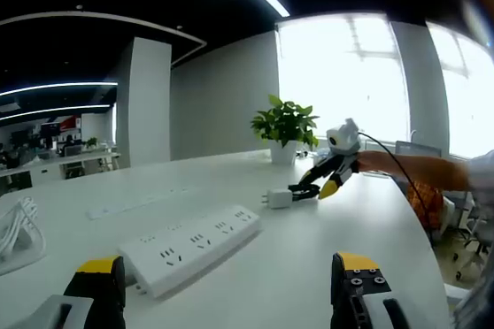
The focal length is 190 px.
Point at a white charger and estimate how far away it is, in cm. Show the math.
Location: (281, 200)
Edge pixels: (265, 199), (292, 197)
Size in pixels = sqrt((292 - 265)**2 + (199 - 197)**2) = 27 px
True size ~ 5.7 cm
Depth = focal length * true size / size in pixels = 190 * 5.7 / 27 = 40.1 cm
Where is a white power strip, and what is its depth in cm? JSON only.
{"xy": [189, 245], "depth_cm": 20.6}
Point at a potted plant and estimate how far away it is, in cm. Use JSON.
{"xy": [286, 125], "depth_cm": 88.1}
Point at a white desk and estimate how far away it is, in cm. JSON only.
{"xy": [286, 285], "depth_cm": 16.4}
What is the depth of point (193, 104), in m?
3.38
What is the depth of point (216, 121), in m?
3.07
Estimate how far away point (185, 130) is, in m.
3.63
